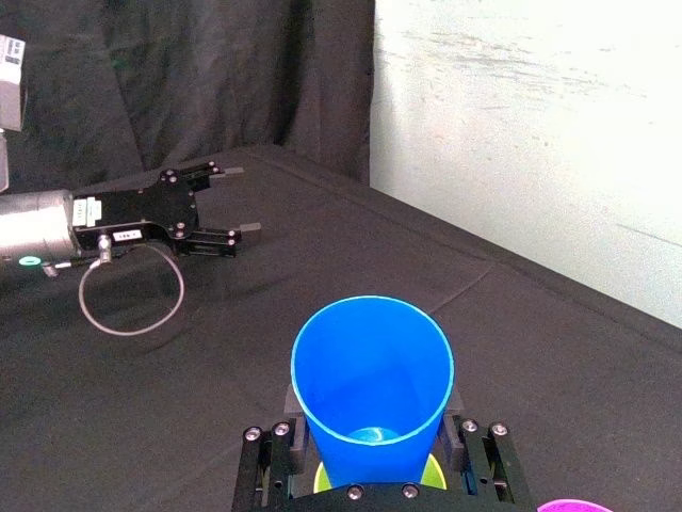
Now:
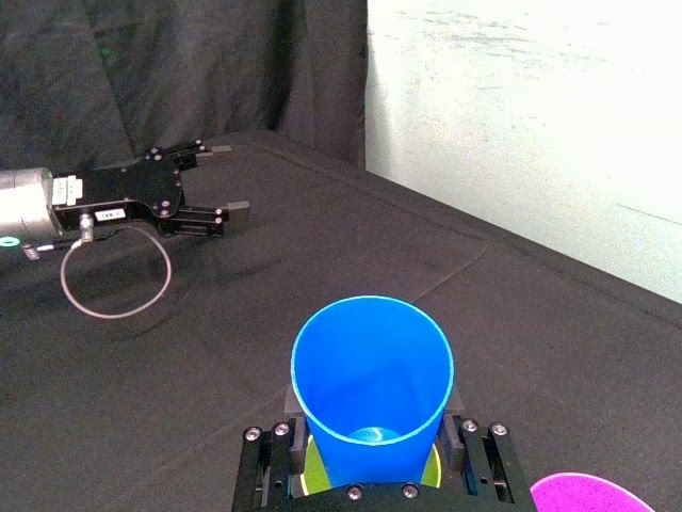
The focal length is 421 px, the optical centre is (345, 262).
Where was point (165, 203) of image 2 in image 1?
[180, 224]
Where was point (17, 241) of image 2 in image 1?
[38, 260]
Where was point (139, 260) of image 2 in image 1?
[151, 275]
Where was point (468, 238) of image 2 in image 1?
[471, 258]
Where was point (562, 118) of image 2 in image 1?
[564, 140]
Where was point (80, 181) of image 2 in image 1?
[99, 203]
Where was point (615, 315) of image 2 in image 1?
[614, 338]
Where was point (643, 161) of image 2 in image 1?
[643, 183]
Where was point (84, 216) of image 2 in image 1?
[103, 236]
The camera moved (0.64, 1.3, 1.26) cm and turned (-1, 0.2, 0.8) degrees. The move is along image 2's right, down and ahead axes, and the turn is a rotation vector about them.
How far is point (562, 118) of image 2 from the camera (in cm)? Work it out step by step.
Match in image 1: (564, 140)
Lens distortion: small
Without the rotation = (564, 140) rotated by (1, -0.2, -0.8) degrees = (562, 129)
Shift in y = 129 - 118 = 11 px
Pixels from centre = 129 - 262 = -133 px
Depth = (focal length * move down - pixels from centre * move ahead) / shift = (421 * 1.3 - (-133) * 1.26) / 11 = (547.3 - (-167.58)) / 11 = 714.88 / 11 = 65.0 cm
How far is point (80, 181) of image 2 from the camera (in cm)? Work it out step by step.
Match in image 1: (99, 203)
Lens distortion: small
Without the rotation = (99, 203) rotated by (1, -0.2, -0.8) degrees = (96, 199)
Shift in y = 199 - 181 = 18 px
Pixels from centre = 199 - 262 = -63 px
Depth = (focal length * move down - pixels from centre * move ahead) / shift = (421 * 1.3 - (-63) * 1.26) / 18 = (547.3 - (-79.38)) / 18 = 626.68 / 18 = 34.8 cm
